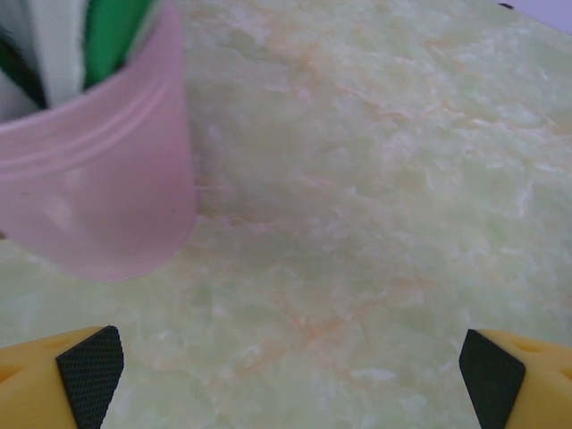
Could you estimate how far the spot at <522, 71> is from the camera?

about 36.6 centimetres

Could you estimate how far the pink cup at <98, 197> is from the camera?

about 12.4 centimetres

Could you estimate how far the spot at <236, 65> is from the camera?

about 30.0 centimetres

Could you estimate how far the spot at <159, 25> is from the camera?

about 9.9 centimetres

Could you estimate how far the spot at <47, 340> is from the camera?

about 8.1 centimetres

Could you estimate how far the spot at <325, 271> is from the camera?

about 24.6 centimetres

